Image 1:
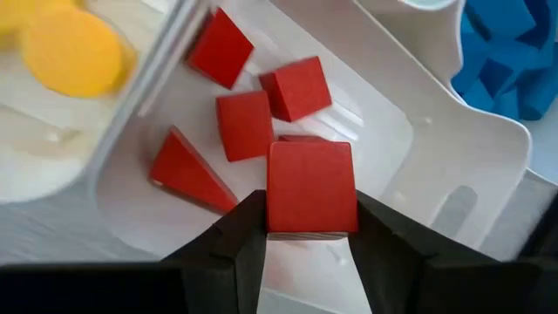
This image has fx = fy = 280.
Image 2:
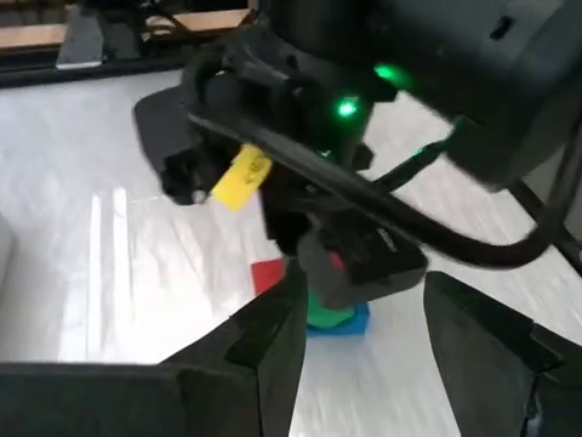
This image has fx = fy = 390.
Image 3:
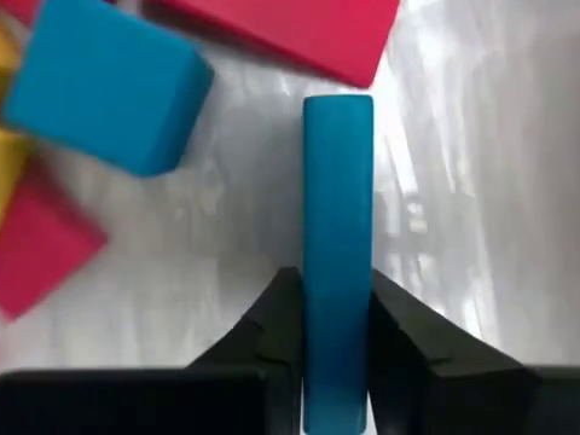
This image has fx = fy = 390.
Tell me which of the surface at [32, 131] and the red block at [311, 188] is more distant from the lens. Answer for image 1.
the surface at [32, 131]
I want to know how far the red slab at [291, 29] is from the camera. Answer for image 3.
around 9.1 centimetres
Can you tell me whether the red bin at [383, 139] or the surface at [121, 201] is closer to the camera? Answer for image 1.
the surface at [121, 201]
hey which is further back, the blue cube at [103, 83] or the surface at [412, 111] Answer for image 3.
the surface at [412, 111]
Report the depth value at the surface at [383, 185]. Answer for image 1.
around 23.3 centimetres
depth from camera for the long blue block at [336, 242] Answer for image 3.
around 8.1 centimetres
